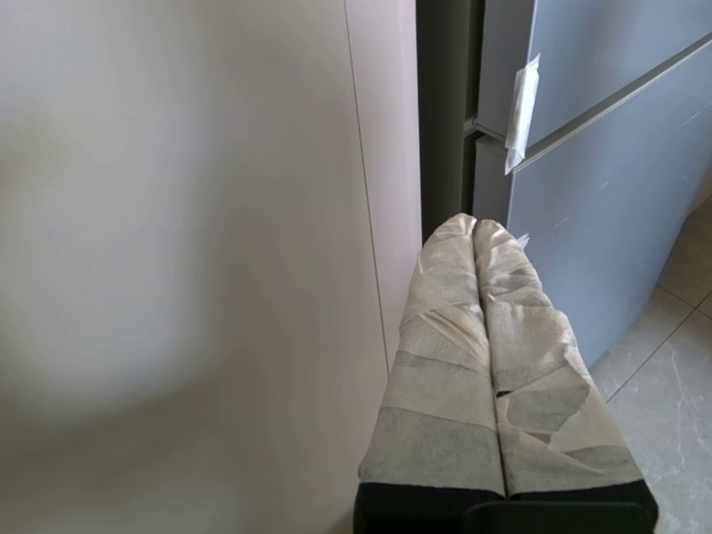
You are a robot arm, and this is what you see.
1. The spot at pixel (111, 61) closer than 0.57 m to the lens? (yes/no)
Yes.
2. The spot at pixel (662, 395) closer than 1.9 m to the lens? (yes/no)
Yes.
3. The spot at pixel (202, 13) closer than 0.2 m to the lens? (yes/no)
No.
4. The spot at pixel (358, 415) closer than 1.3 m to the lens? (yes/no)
Yes.
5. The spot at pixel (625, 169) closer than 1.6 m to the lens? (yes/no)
Yes.
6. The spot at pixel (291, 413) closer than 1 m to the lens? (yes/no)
Yes.
